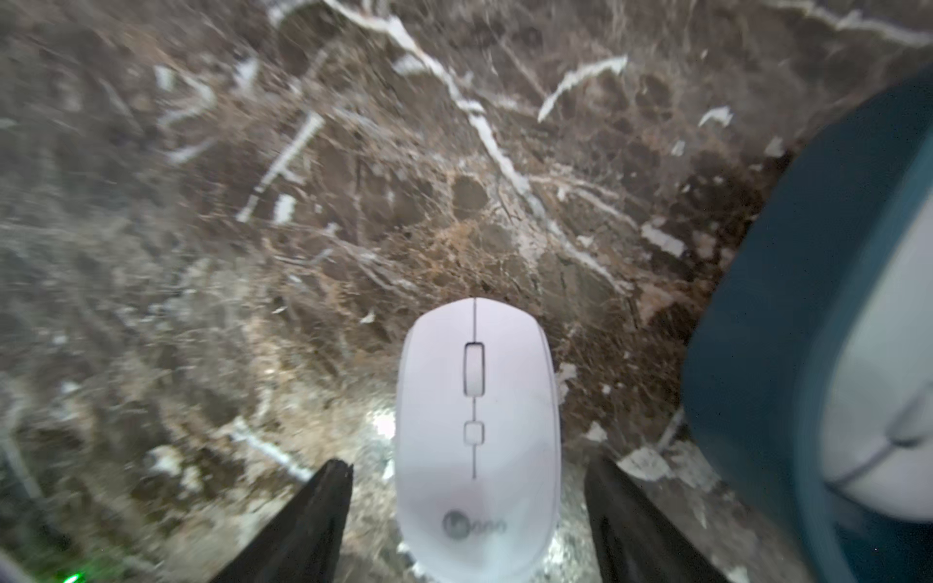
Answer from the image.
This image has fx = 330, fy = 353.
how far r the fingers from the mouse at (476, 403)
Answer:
0.8 inches
